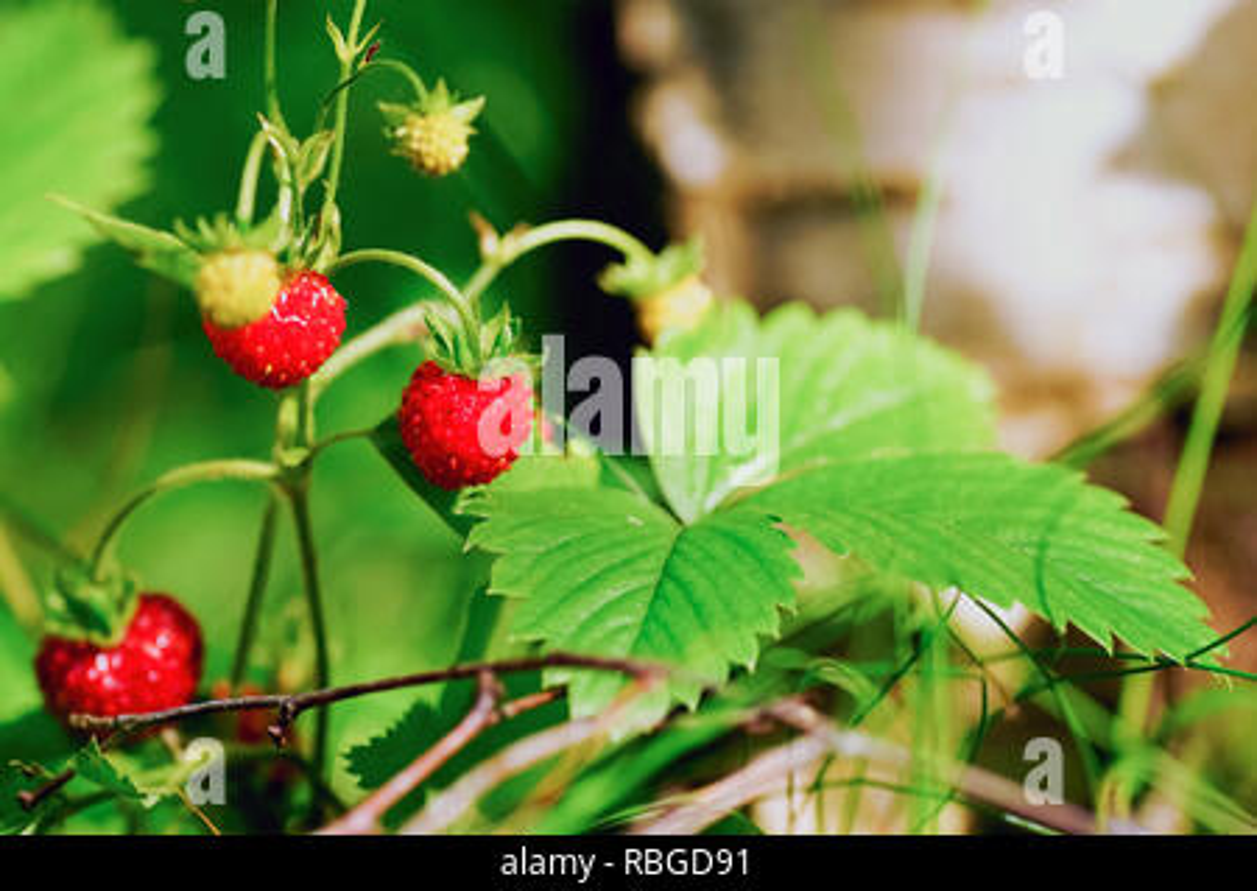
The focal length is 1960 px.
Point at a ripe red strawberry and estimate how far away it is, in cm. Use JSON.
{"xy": [127, 666], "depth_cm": 16.9}
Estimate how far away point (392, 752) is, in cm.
17.0
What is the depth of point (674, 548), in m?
0.166
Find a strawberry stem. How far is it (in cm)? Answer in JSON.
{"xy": [255, 590], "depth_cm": 17.2}
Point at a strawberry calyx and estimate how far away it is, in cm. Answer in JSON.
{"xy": [476, 344], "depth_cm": 15.6}
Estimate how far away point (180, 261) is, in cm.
15.0
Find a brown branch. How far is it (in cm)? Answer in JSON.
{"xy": [344, 694], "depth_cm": 14.3}
